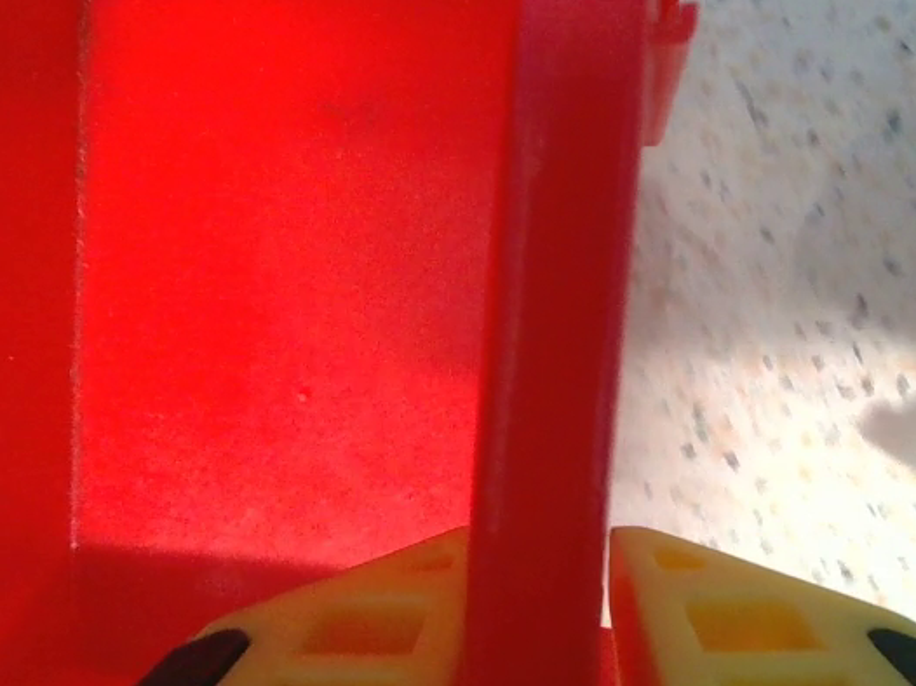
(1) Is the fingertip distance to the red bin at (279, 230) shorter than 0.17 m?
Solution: Yes
